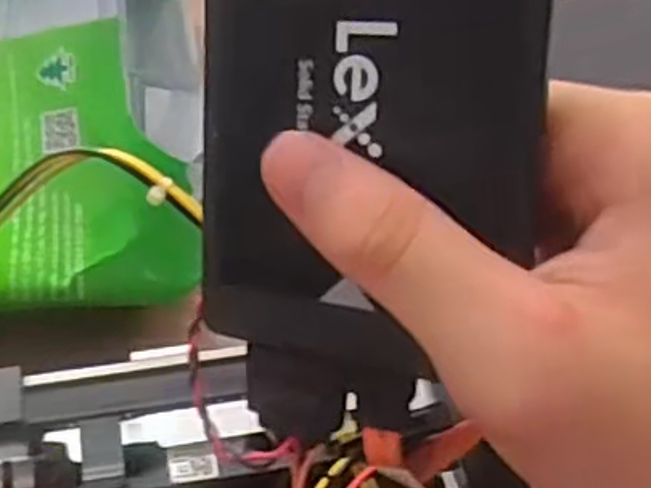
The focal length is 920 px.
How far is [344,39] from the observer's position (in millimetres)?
183

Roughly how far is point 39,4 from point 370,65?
0.897 ft

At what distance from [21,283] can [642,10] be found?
0.41 meters

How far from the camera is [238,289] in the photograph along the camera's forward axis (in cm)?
20.5

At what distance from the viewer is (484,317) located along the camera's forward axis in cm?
16.0

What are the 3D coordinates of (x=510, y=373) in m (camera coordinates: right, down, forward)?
(0.030, 0.021, 0.157)

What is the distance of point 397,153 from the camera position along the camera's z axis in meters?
0.18

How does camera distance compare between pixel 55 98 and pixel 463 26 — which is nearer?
pixel 463 26

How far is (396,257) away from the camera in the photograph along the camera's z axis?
0.551ft

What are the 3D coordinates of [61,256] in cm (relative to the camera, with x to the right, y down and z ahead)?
(-9.7, 0.4, 32.8)

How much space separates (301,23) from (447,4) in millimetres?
29

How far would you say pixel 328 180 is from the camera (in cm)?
17.7

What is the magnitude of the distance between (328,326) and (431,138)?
0.156 feet

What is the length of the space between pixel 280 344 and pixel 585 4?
17.60 inches

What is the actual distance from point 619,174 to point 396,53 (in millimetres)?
46

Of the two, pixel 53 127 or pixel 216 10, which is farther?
pixel 53 127

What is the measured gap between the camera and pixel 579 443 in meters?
0.16

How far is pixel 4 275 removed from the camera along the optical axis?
0.32 metres

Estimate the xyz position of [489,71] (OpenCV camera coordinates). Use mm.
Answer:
(30, -32, 175)

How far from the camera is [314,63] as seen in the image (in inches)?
7.33

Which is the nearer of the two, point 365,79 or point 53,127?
point 365,79
